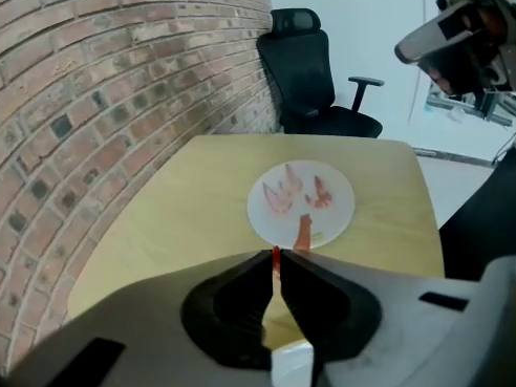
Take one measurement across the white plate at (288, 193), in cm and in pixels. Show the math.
Physical size: about 15.2 cm
Edges: (248, 204), (353, 204)
Apparent size = 353 - 248 = 105 px
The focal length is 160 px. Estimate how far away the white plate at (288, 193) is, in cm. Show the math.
Depth = focal length * physical size / apparent size = 160 * 15.2 / 105 = 23.2 cm
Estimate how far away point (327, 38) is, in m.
0.873
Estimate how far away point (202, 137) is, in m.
0.474
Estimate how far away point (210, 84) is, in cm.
53.9
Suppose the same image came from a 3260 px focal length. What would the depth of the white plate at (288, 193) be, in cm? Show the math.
Depth = focal length * physical size / apparent size = 3260 * 15.2 / 105 = 471.9 cm
